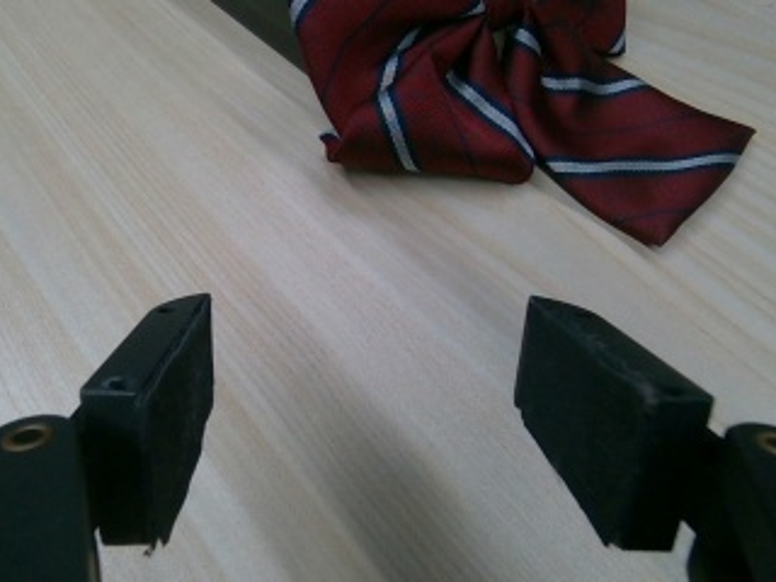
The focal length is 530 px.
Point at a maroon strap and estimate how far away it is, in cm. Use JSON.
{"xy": [437, 107], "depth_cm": 16.0}
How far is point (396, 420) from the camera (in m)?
0.144
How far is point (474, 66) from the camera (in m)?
0.169
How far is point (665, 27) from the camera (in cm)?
20.6
